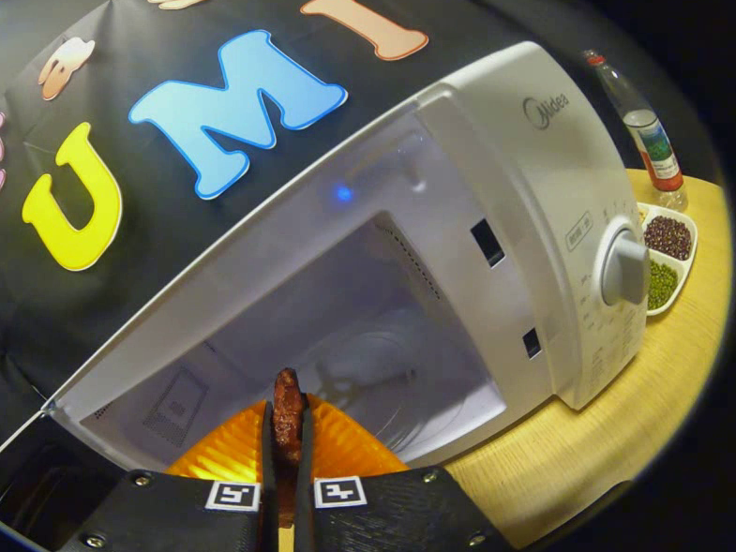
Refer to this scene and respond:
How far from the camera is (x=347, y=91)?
465mm

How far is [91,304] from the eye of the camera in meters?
0.440

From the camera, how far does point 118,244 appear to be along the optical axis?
17.41 inches

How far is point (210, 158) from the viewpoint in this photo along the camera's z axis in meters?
0.450

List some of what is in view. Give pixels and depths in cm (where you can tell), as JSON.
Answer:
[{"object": "bean dish", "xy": [667, 256]}, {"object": "orange plate", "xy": [334, 448], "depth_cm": 9.2}, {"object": "bench", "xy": [578, 462]}]

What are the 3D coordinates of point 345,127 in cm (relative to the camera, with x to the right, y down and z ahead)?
(-2.4, -29.8, 48.5)

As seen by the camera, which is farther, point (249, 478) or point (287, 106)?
point (287, 106)

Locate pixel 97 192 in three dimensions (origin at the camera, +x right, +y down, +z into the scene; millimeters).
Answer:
(-515, -199, 406)

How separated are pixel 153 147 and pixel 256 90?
22.9 cm

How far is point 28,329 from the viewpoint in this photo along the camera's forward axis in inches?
14.79

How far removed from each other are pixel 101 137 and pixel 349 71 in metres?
0.518

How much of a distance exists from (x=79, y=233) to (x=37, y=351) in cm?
38.3

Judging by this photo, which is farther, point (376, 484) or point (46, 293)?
point (46, 293)

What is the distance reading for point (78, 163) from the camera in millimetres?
377

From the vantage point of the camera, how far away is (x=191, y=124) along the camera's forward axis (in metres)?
0.422

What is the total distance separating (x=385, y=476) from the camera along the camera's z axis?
0.070 metres

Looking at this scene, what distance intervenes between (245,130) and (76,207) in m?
0.403

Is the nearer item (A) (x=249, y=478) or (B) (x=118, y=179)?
(A) (x=249, y=478)
